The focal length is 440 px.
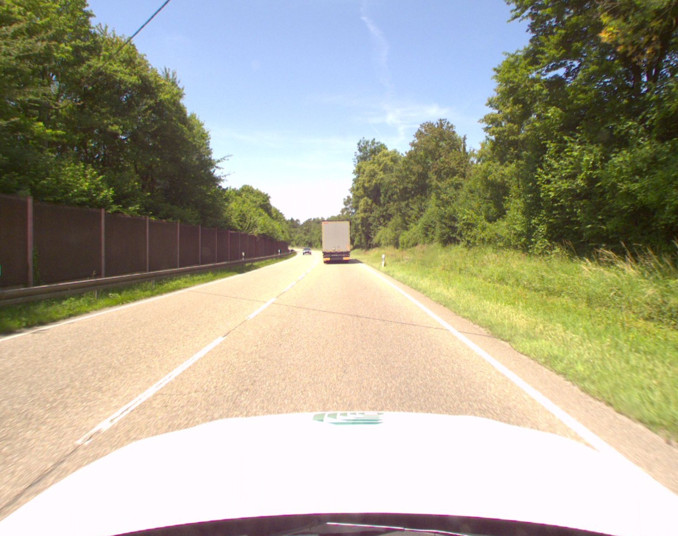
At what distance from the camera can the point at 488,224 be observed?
21185 mm

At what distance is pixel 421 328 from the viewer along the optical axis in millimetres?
8178

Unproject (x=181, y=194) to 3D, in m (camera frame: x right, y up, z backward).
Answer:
(-11.47, 5.31, -32.02)

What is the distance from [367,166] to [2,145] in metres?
69.0

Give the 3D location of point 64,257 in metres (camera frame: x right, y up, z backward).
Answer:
(-9.00, 0.37, -14.53)

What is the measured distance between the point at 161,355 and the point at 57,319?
18.0 feet

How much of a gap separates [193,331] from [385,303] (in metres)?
5.32

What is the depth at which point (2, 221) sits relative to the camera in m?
11.8

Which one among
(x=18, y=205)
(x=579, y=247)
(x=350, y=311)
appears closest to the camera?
(x=350, y=311)

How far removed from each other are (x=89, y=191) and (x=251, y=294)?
751 cm

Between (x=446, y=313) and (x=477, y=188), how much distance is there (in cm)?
1827

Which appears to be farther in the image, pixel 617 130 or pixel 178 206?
pixel 178 206

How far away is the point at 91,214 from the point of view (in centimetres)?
1606

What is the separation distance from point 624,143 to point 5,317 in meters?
16.1

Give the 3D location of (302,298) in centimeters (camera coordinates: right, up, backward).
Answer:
(-107, -90, -1340)

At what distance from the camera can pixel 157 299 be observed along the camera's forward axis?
1440 cm

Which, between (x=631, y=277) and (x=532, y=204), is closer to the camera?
(x=631, y=277)

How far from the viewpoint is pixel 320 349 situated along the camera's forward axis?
6.69 metres

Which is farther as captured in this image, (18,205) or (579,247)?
(579,247)

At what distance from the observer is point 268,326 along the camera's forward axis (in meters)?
8.73

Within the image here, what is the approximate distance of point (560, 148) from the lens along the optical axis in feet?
47.5

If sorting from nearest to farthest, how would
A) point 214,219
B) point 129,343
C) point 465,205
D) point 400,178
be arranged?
1. point 129,343
2. point 465,205
3. point 214,219
4. point 400,178

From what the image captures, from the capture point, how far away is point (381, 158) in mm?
74786
